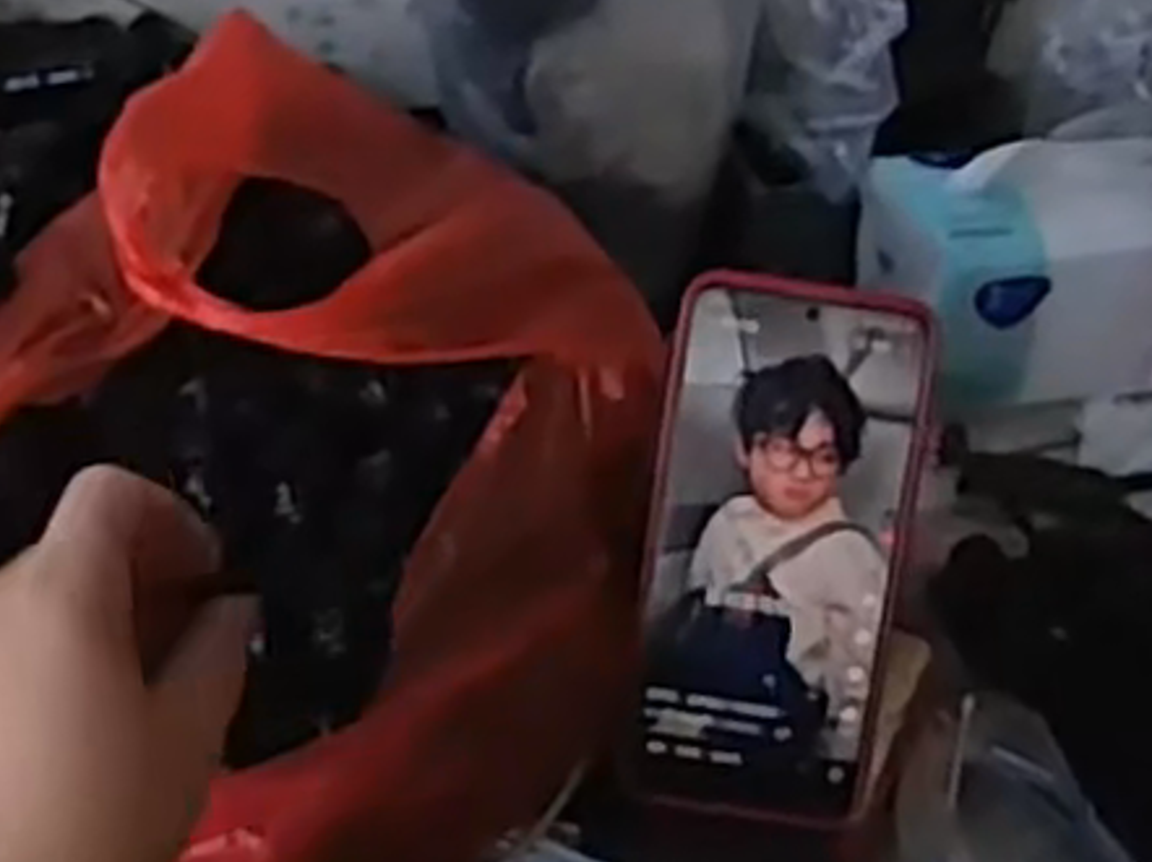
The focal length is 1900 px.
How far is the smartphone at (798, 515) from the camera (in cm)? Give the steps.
Edge pixels: (818, 284), (743, 814)
True size parallel to the image plane: about 16.3 cm
Size in pixels = sqrt((818 - 743)^2 + (814 - 284)^2) = 535 px
Distance from the camera = focal length * true size / size in pixels = 1900 * 16.3 / 535 = 57.9 cm
